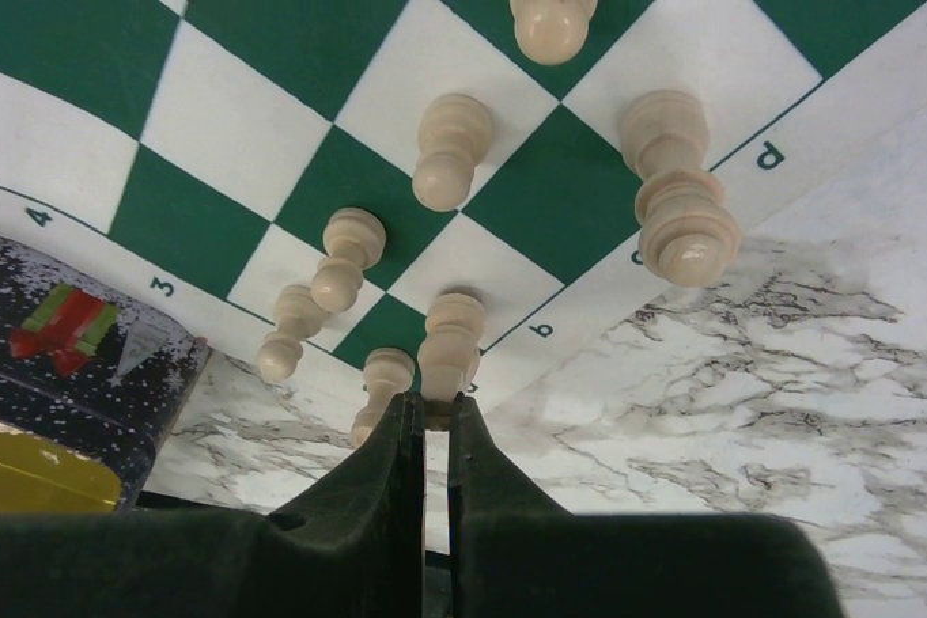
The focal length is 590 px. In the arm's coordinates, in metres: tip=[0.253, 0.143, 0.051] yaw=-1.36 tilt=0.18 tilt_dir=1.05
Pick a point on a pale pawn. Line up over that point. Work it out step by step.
Pale pawn: at (351, 237)
Where the gripper would land: (460, 310)
Gap right in the picture: about -0.025 m
Gap up in the picture: about 0.031 m
Picture right, in the arm's axes = (cos(yaw), sin(yaw)) = (cos(-1.36), sin(-1.36)) = (0.209, -0.978)
Picture up, in the arm's axes = (-sin(yaw), cos(yaw)) = (0.978, 0.209)
Move = gap right * picture right + gap up * picture up = -0.025 * (0.209, -0.978) + 0.031 * (0.978, 0.209) = (0.025, 0.031) m
Goal = tip + move = (0.253, 0.143) + (0.025, 0.031) = (0.278, 0.174) m
Length of the move = sqrt(0.025^2 + 0.031^2) = 0.040 m
Lined up to begin with (within 0.02 m)? 0.040 >= 0.02, so no
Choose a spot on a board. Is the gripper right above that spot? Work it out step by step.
Board: at (151, 135)
Where the gripper would land: (460, 310)
Gap right in the picture: about -0.076 m
Gap up in the picture: about 0.053 m
Picture right, in the arm's axes = (cos(yaw), sin(yaw)) = (cos(-1.36), sin(-1.36)) = (0.209, -0.978)
Picture up, in the arm's axes = (-sin(yaw), cos(yaw)) = (0.978, 0.209)
Move = gap right * picture right + gap up * picture up = -0.076 * (0.209, -0.978) + 0.053 * (0.978, 0.209) = (0.036, 0.085) m
Goal = tip + move = (0.253, 0.143) + (0.036, 0.085) = (0.289, 0.228) m
Length of the move = sqrt(0.036^2 + 0.085^2) = 0.092 m
Lined up (within 0.02 m)? 0.092 >= 0.02, so no
